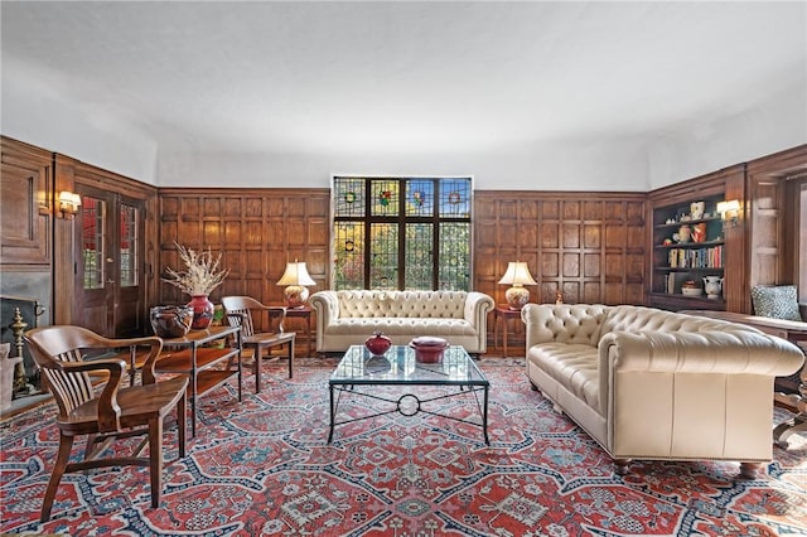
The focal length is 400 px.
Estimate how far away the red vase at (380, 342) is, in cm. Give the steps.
Edge pixels: (370, 352), (386, 336)
Physical span: about 19.5 cm
Span in the image = sqrt((386 - 370)^2 + (352 - 336)^2) = 23 px
Distance = focal length * physical span / span in the image = 400 * 19.5 / 23 = 339.1 cm
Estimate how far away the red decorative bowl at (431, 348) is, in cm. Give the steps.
Edge pixels: (409, 345), (448, 345)
Physical span: about 30.4 cm
Span in the image = 448 - 409 = 39 px
Distance = focal length * physical span / span in the image = 400 * 30.4 / 39 = 311.8 cm
